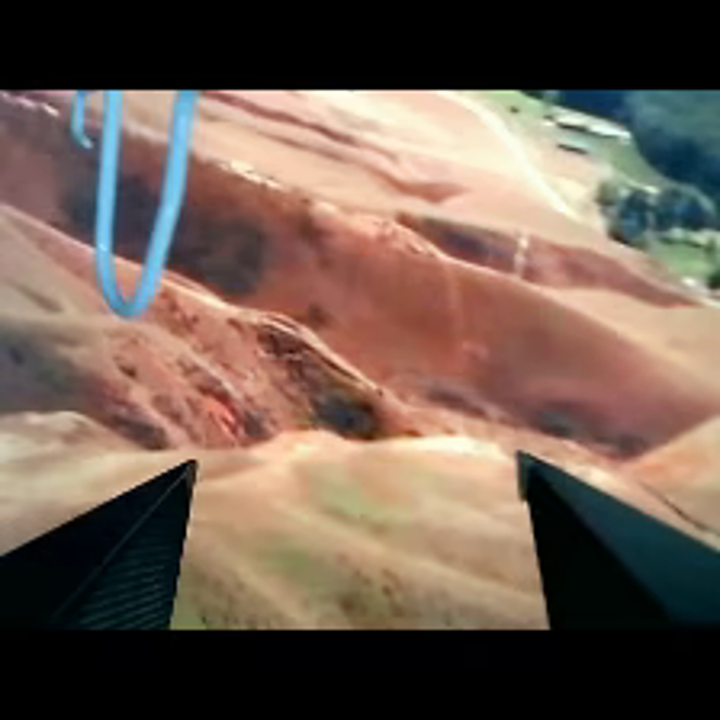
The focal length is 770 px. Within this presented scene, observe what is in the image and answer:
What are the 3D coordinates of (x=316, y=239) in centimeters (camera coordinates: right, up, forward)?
(-0.7, 5.3, 30.5)

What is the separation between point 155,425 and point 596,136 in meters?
0.207

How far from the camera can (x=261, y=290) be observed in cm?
30.9

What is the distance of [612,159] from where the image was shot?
0.295 meters

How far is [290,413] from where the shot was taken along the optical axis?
0.316 m

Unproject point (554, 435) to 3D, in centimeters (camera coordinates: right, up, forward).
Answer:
(8.9, -2.5, 31.4)

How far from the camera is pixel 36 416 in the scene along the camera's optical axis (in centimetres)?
31.6

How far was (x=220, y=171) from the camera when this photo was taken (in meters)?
0.303

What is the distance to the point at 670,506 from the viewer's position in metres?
0.315

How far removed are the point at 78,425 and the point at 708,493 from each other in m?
0.255

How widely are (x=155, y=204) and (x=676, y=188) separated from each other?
20.2 cm

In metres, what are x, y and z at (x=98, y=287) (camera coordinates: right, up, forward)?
(-0.095, 0.034, 0.310)

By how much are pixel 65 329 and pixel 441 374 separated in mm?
153

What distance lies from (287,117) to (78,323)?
117 millimetres

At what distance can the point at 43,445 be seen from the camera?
0.317m

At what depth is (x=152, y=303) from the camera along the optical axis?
31.1 centimetres

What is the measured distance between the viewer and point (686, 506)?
1.030 feet

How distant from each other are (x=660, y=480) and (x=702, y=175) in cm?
12.1
